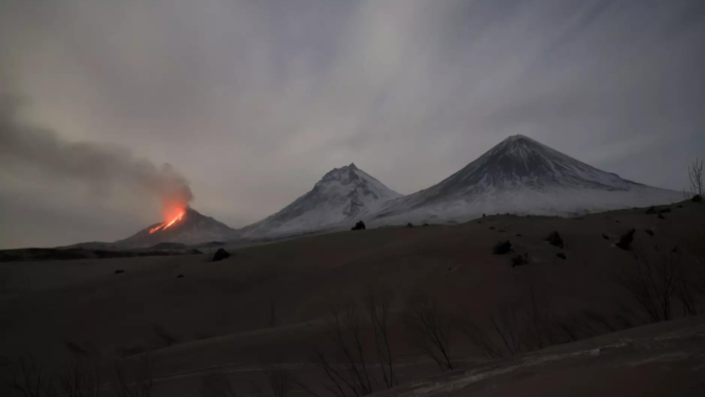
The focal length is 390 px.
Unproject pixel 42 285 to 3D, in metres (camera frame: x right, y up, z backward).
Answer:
(-21.53, -6.05, -27.02)

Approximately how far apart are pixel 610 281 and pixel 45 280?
118ft

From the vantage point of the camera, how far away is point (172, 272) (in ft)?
84.5

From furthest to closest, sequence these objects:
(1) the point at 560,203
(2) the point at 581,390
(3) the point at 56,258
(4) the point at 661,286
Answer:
(1) the point at 560,203, (3) the point at 56,258, (4) the point at 661,286, (2) the point at 581,390

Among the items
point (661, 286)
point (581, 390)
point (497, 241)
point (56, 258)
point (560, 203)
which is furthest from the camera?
point (560, 203)

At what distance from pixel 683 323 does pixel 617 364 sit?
2.40m

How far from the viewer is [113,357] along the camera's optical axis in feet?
41.5

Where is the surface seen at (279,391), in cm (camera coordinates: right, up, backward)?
(-163, -429, -867)

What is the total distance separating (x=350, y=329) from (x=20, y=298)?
20.7 metres

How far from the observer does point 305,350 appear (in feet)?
37.3

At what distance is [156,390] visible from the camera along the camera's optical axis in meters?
9.46

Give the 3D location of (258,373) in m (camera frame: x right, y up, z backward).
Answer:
(-2.43, -4.53, -10.07)

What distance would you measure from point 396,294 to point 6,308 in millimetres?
19629

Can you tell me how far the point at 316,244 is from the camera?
32.1m

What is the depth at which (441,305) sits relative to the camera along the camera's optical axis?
15758mm

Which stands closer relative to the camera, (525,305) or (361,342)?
(361,342)

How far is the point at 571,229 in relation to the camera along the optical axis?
2531 cm

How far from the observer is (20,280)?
28375mm

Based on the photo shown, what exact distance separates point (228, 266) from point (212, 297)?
5157mm

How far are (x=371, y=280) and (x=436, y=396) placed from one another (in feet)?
54.8

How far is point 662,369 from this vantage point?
319 cm

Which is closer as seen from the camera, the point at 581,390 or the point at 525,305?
the point at 581,390

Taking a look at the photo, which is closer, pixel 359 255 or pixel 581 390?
pixel 581 390
